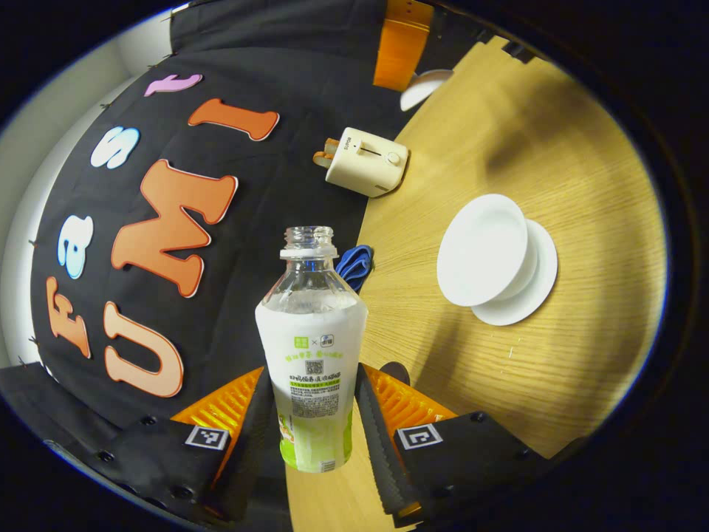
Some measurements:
The distance of the surface at (x=336, y=330) from the surface at (x=339, y=359) is about 17 mm.
Relative to the camera, the surface at (x=461, y=229) sits at a depth of 144 mm.
The surface at (x=279, y=339) lies at a distance from the surface at (x=482, y=149) of about 306 mm.
The surface at (x=292, y=231) lies at roughly 102 mm from the camera.
The surface at (x=339, y=359) appears at a camera distance of 97 mm.
As far as I can tell, the surface at (x=279, y=339) is 91 mm from the camera.
